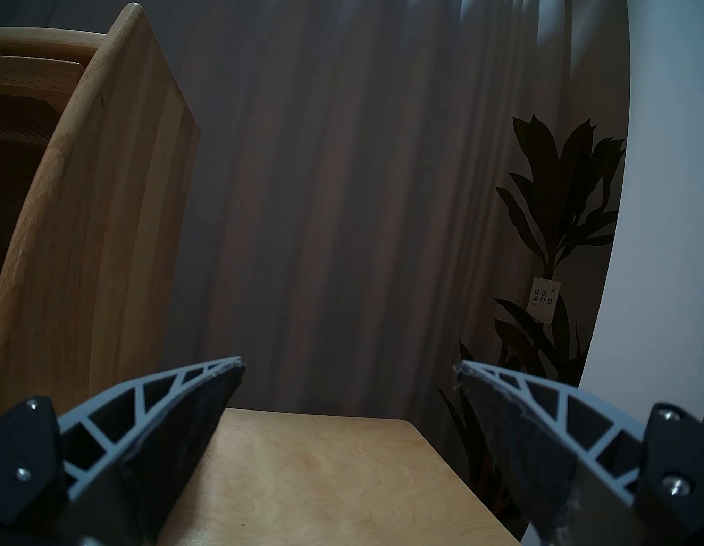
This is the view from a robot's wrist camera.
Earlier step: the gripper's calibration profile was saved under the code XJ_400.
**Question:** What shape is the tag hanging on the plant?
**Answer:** The tag is rectangular.

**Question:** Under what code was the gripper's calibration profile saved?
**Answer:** XJ_400

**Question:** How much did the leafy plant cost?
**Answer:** Can't tell from the photo.

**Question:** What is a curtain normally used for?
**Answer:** It is used to block light and give privacy at a window.

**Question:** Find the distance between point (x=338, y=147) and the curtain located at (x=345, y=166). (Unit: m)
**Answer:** About 0.067 m

